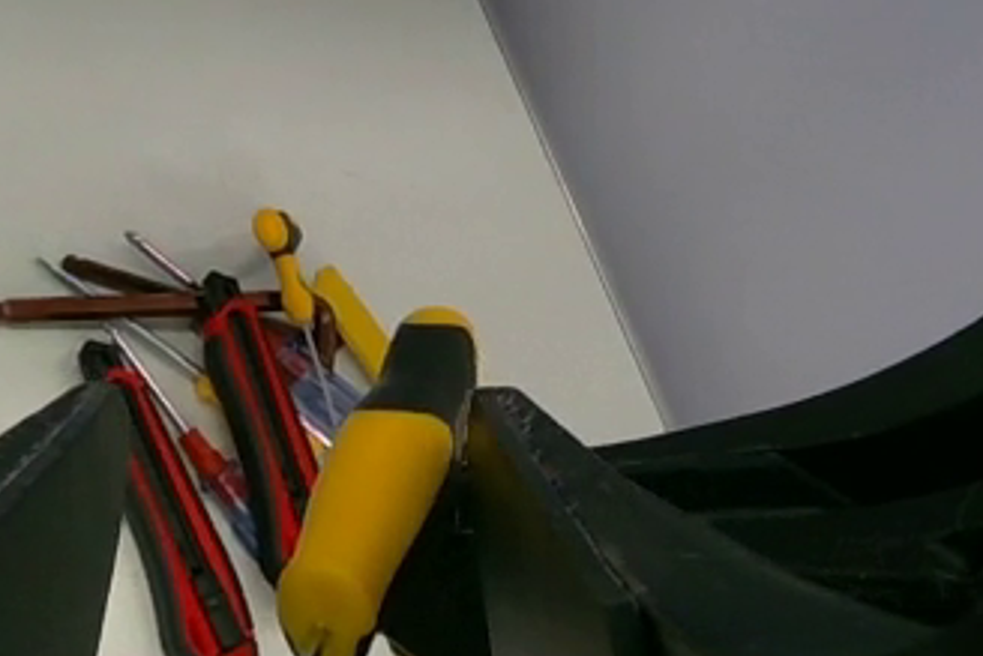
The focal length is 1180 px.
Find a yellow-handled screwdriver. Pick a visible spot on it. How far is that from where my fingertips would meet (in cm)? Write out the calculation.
Where the fingertips would meet: at (298, 409), depth ≈ 14.9 cm
Yellow-handled screwdriver: at (397, 450), depth ≈ 14.6 cm
Ahead = object depth - fingertip depth = 14.6 - 14.9 = -0.3 cm
Right of the fingertips ≈ 1.2 cm
Down from the fingertips ≈ 0.5 cm
Straight-line distance = √(ahead² + right² + down²) = √((-0.3)² + 1.2² + 0.5²) = 1.3 cm
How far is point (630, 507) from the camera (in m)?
0.10
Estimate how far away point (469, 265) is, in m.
0.70
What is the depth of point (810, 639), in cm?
6.9
